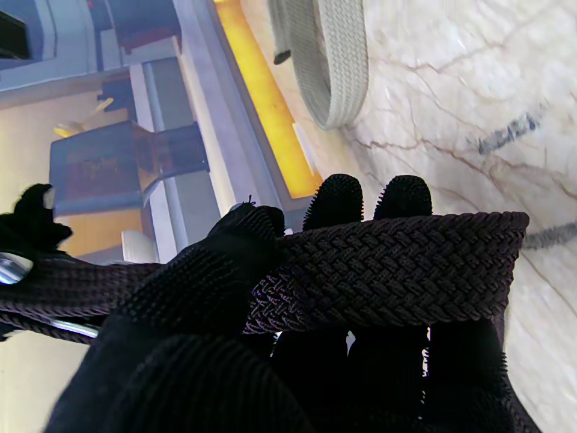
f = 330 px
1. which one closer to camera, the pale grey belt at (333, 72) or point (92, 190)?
the pale grey belt at (333, 72)
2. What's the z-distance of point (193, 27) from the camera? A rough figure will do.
29 inches
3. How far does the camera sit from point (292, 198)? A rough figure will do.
21 inches
